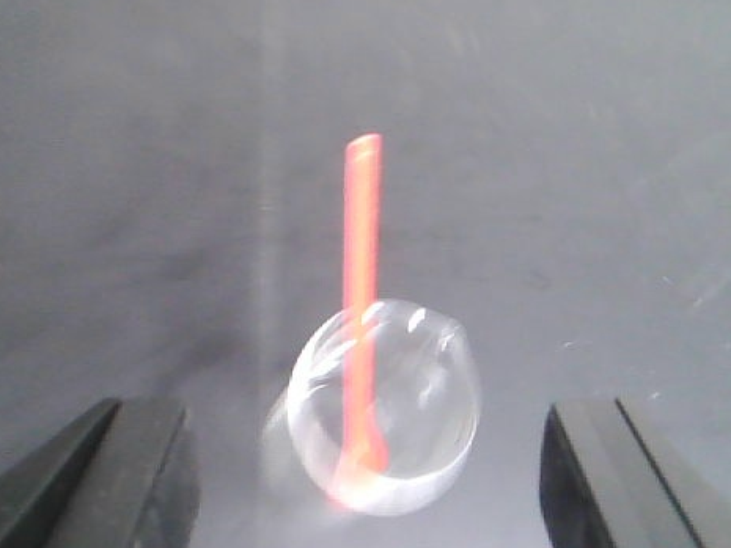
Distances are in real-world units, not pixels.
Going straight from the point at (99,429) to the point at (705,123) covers 15.8 inches.
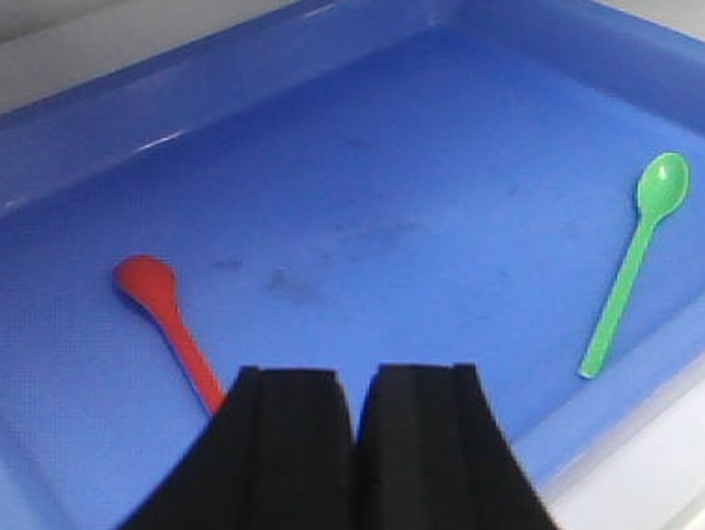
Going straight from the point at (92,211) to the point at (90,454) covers 4.8 inches.
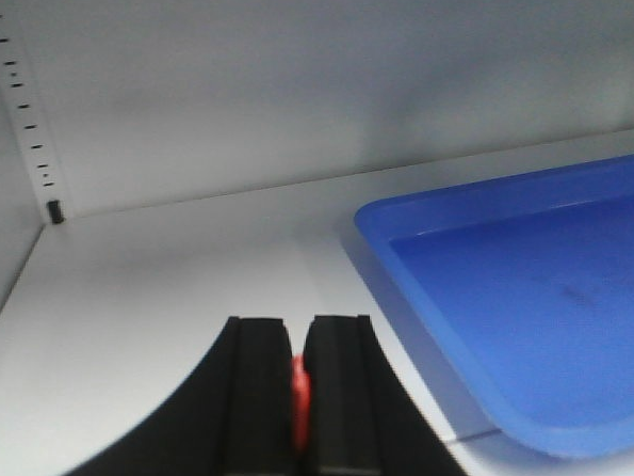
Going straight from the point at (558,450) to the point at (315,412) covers 7.4 inches.
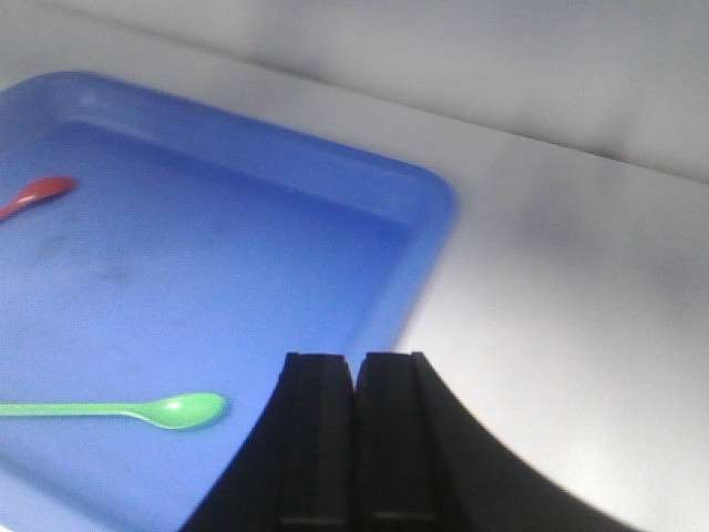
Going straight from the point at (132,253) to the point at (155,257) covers 0.5 inches.
